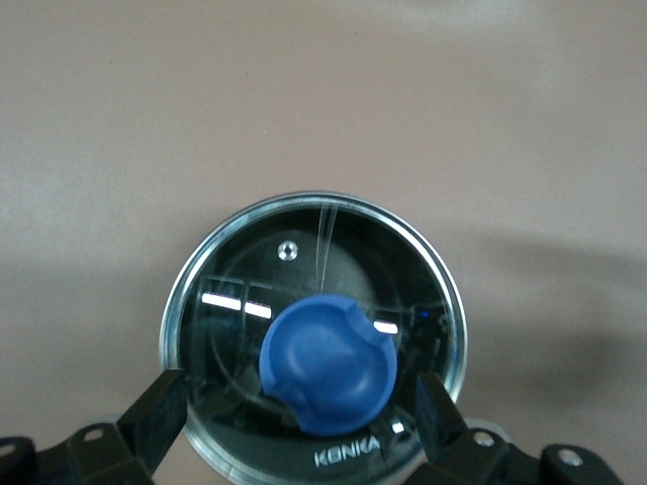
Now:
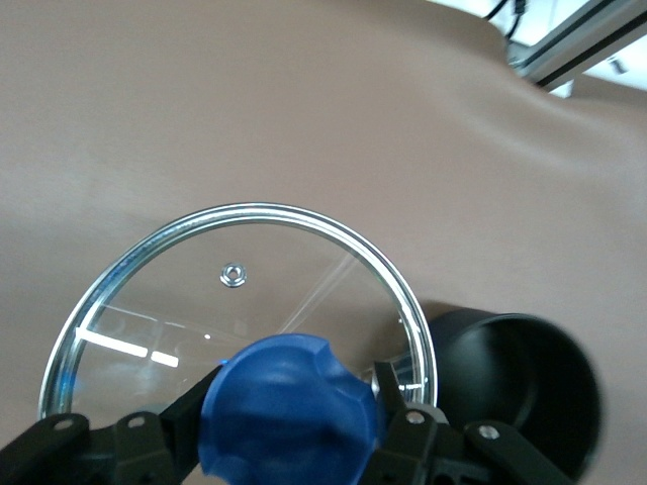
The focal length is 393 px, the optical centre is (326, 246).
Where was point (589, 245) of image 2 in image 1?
[477, 127]
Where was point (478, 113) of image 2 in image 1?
out of view
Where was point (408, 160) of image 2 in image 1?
[214, 33]
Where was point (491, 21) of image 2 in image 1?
out of view
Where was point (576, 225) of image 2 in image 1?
[456, 103]
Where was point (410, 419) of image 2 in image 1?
on the gripper
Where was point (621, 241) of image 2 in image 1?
[521, 121]
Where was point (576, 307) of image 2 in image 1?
[465, 210]
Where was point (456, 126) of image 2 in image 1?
out of view
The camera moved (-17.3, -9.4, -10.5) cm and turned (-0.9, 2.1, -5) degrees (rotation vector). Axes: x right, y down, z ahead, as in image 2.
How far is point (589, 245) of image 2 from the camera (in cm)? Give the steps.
Same point in image 1: (477, 127)
Lens distortion: small
With the camera's turn undone = (477, 127) rotated by (0.9, -2.1, 5) degrees = (471, 135)
Shift in x = 471 − 589 = -118 px
Pixels from centre = 471 − 326 = 145 px
Depth = (focal length × move right − pixels from centre × move ahead) ÷ shift = (393 × (-17.3) − 145 × (-10.5)) ÷ (-118) = (-6798.9 − (-1522.5)) ÷ (-118) = -5276.4 ÷ (-118) = 44.7 cm
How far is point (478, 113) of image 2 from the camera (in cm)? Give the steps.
Same point in image 1: out of view, so can't triangulate
Depth by eye ≈ 42.6 cm
